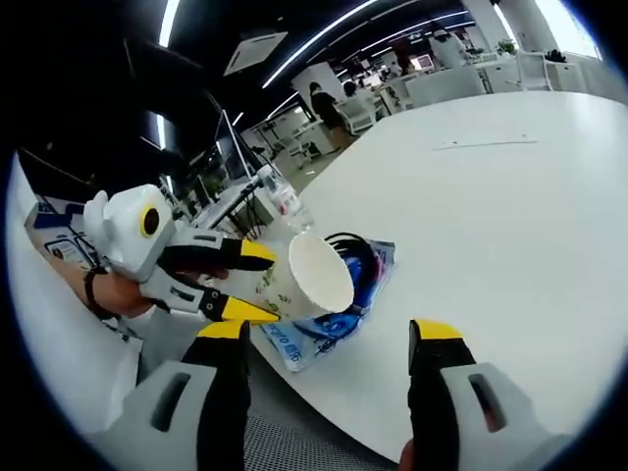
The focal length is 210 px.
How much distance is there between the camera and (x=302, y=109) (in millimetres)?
4528

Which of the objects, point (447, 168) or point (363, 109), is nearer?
point (447, 168)

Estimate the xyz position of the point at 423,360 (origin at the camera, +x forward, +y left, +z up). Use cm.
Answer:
(6.8, -4.3, -5.6)

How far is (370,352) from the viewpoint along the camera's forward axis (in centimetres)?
19.1

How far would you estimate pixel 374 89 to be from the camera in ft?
9.25

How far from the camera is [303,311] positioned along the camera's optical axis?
0.15 m

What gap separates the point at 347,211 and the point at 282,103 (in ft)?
17.25

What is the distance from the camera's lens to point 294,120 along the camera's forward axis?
454.2 cm

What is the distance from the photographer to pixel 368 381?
6.48 inches

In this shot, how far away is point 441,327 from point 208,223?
25.01 inches

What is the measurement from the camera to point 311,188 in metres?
0.71

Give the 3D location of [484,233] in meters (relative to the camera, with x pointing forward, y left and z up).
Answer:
(0.213, -0.211, -0.005)

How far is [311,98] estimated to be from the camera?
3.50m

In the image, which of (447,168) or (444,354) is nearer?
(444,354)

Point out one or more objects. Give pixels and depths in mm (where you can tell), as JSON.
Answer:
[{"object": "blue-and-white packet", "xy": [324, 324], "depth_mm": 232}, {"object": "person", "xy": [327, 106], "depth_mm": 3435}, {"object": "counter", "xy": [510, 226]}]

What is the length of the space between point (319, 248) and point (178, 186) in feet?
15.86

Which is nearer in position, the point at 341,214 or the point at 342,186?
the point at 341,214

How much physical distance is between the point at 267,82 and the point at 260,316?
5.43m
